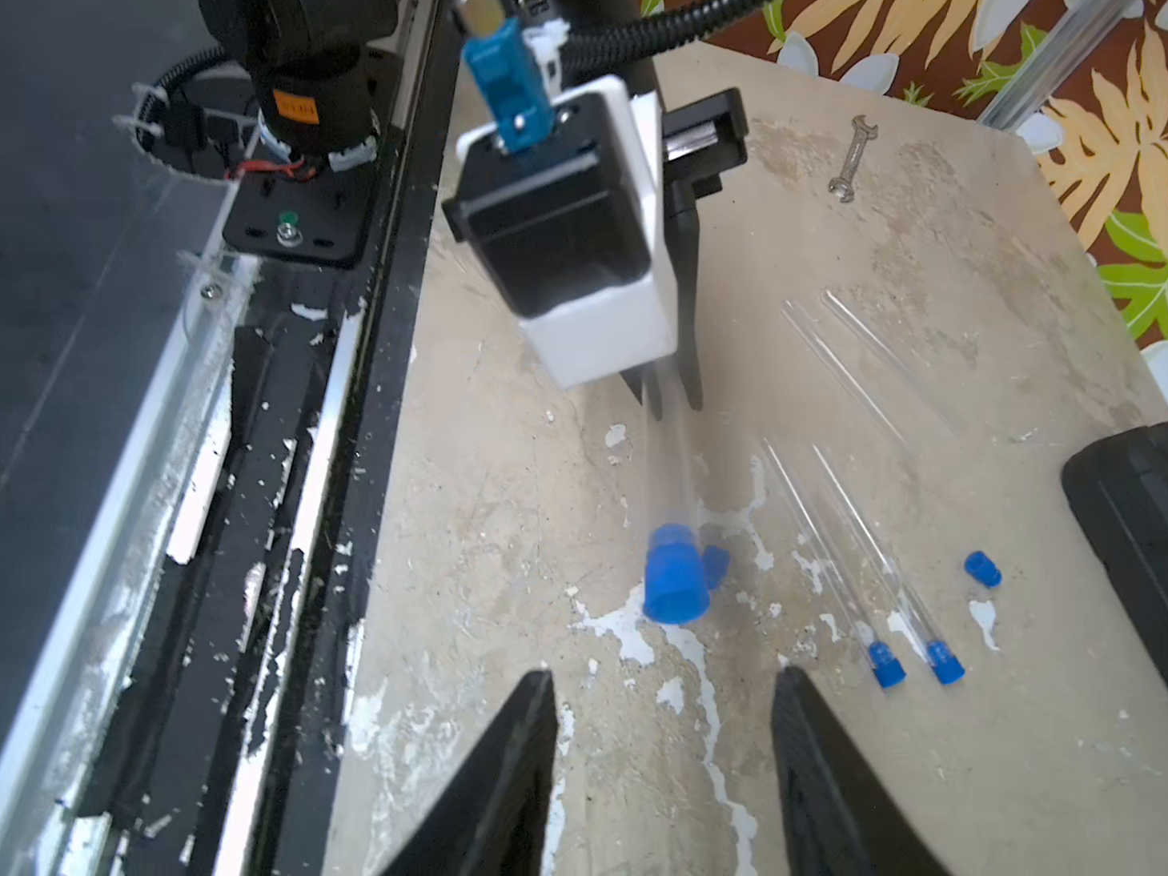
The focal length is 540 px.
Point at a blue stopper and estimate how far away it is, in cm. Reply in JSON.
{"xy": [673, 564], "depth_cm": 13.7}
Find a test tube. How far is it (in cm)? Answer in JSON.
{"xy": [913, 610], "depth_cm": 34.8}
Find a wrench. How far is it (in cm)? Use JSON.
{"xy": [865, 130], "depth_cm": 60.2}
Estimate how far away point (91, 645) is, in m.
0.226
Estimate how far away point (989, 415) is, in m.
0.457
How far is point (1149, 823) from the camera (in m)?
0.332
